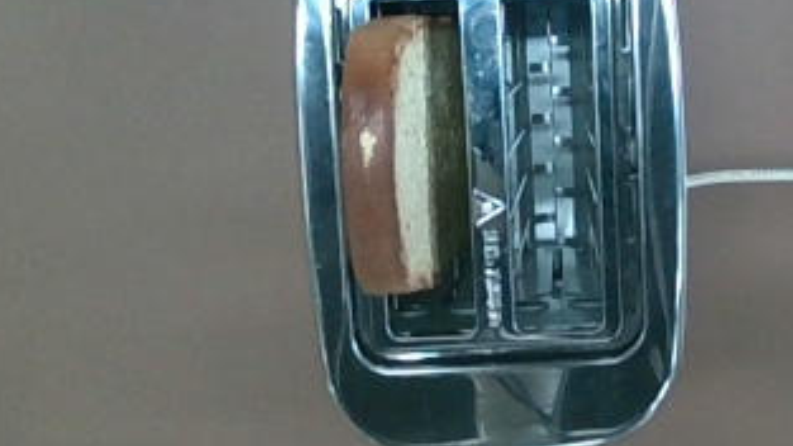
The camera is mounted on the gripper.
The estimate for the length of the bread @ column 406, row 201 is 10.3 centimetres.
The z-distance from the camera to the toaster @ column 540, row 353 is 40.1 centimetres.
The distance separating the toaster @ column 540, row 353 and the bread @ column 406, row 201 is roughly 9.2 centimetres.
